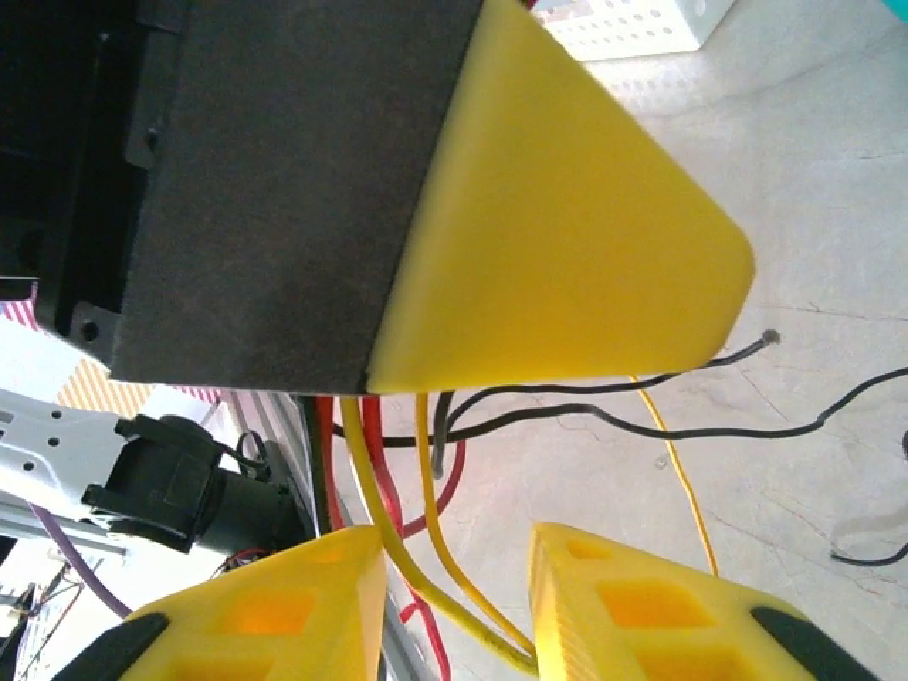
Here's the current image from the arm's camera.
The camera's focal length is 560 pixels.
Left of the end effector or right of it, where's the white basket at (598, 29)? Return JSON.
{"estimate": "right"}
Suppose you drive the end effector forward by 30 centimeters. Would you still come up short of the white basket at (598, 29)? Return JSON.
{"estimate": true}
